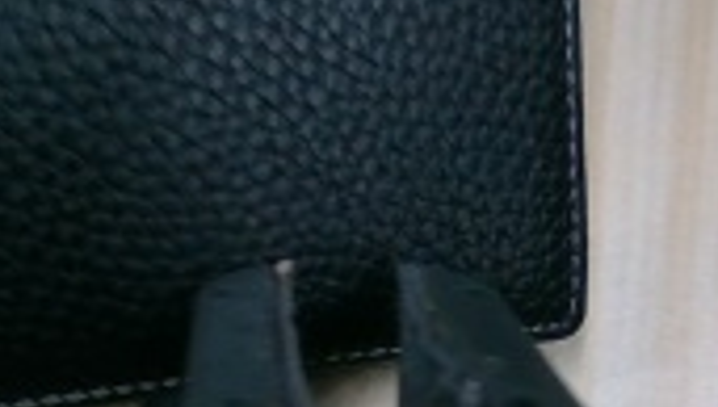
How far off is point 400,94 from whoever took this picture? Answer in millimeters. 118 mm.
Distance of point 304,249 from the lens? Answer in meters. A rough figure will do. 0.10 m.
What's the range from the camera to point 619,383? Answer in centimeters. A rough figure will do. 13 cm.
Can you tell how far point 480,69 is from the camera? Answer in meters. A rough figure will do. 0.12 m.
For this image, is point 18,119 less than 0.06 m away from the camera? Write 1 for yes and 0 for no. 0
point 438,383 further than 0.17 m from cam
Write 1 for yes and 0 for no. 0
